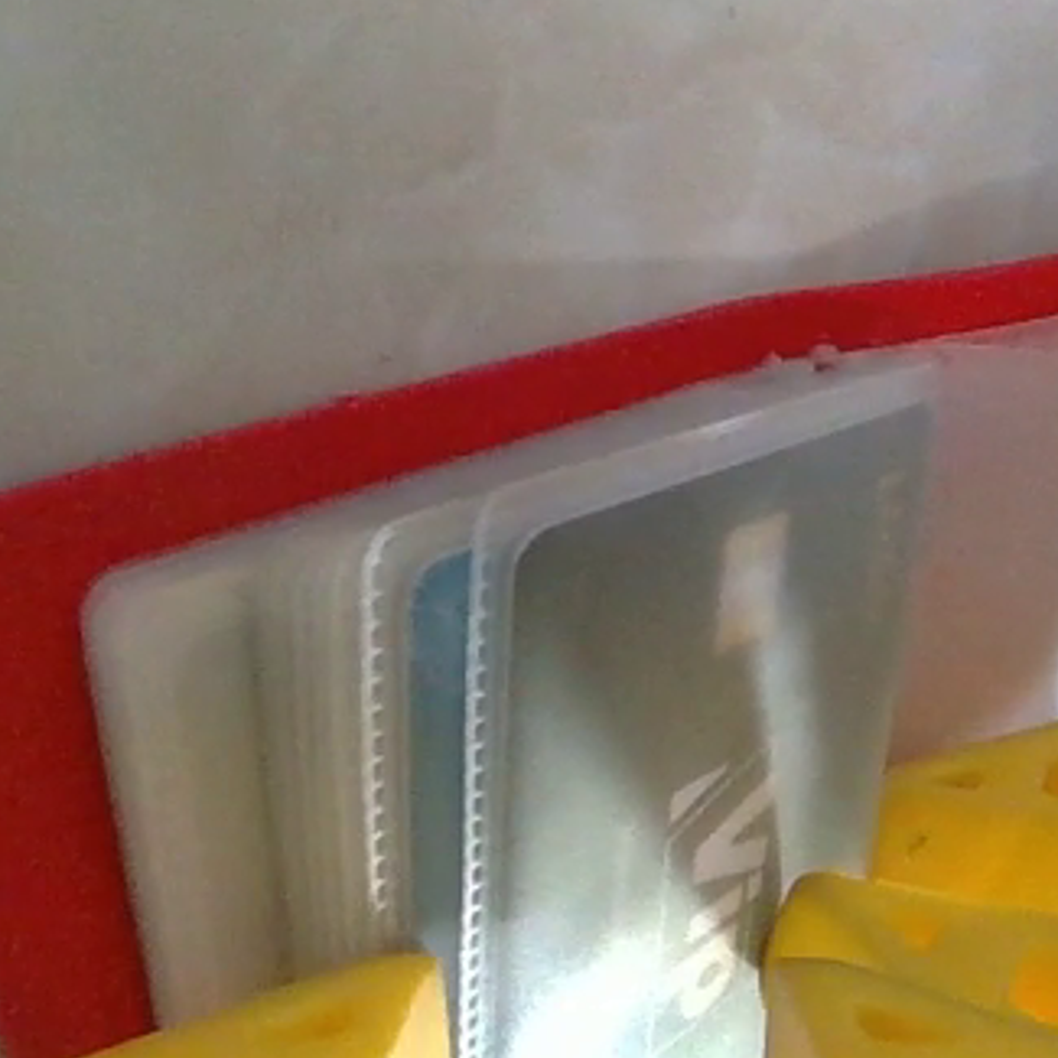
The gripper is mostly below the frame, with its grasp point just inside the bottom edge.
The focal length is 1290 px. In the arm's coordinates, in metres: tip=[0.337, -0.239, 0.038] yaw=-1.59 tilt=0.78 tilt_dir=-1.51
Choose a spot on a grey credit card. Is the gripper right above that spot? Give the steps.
Grey credit card: pixel (685, 704)
Going straight down, the gripper lands at: (538, 967)
Error right in the image ≈ 0.017 m
Error up in the image ≈ 0.017 m
Image right, in the arm's axes = (cos(yaw), sin(yaw)) = (cos(-1.59), sin(-1.59)) = (-0.019, -1.000)
Image up, in the arm's axes = (-sin(yaw), cos(yaw)) = (1.000, -0.019)
Move = error right × image right + error up × image up = 0.017 × (-0.019, -1.000) + 0.017 × (1.000, -0.019) = (0.017, -0.017) m
Target = tip + move = (0.337, -0.239) + (0.017, -0.017) = (0.354, -0.256) m
Distance to move = √(0.017² + (-0.017)²) = 0.024 m
Lined up (within 0.02 m)? 0.024 ≥ 0.02, so no
